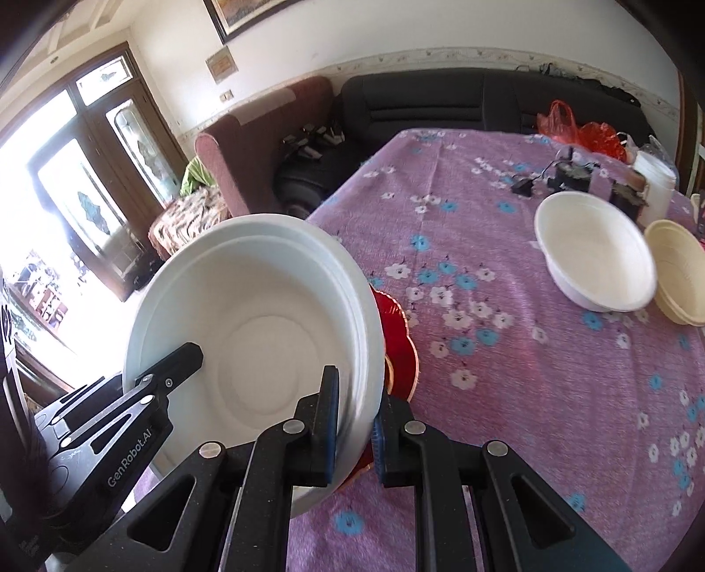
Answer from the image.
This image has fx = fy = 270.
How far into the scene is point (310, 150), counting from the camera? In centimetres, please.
116.6 cm.
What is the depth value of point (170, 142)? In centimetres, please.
217.2 cm.
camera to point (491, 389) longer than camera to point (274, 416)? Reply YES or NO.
YES.
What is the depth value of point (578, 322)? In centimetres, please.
18.9 cm.
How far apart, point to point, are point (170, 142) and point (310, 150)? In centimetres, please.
236.4 cm.
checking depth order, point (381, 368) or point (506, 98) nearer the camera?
Point (381, 368).
